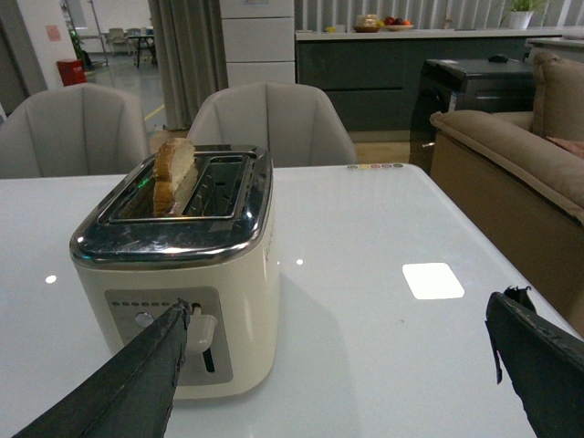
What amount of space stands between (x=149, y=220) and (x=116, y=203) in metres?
0.058

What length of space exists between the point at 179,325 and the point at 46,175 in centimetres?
119.6

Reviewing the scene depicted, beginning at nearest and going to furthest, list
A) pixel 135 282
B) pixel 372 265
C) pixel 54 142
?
pixel 135 282, pixel 372 265, pixel 54 142

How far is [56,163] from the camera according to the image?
1.048 meters

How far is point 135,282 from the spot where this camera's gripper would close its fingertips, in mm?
196

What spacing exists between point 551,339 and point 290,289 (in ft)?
1.425

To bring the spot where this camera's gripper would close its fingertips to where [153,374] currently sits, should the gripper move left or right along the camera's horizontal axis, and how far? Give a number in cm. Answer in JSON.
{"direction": "left", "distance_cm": 3.9}

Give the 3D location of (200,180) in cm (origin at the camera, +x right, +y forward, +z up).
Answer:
(-9.5, 37.1, 4.4)

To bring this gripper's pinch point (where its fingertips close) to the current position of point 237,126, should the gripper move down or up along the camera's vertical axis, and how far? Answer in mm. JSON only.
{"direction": "up", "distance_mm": 299}

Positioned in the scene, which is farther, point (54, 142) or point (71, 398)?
point (54, 142)

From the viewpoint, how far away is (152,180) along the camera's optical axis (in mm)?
369

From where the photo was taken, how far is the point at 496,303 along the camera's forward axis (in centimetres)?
9.5

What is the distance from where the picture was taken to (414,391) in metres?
0.367

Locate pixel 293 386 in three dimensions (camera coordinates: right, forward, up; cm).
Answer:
(0.0, 37.4, -16.9)

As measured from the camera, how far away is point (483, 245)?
58.9 centimetres

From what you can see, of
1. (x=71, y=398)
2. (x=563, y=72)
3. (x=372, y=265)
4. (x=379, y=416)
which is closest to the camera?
(x=71, y=398)

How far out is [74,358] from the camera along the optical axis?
40.9 centimetres

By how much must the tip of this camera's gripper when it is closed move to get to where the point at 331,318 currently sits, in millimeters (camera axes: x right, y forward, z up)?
(40, 355, -97)

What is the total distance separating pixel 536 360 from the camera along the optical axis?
8.1cm

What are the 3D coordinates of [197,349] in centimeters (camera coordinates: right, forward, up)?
(-6.6, 24.9, -8.6)

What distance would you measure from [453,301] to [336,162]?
589mm

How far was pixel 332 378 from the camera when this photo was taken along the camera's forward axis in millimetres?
382

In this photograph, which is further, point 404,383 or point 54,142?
point 54,142

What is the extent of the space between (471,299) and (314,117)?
70.0 centimetres

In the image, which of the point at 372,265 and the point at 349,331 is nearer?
the point at 349,331

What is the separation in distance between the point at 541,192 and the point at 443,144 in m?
0.674

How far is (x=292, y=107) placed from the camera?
102.9 cm
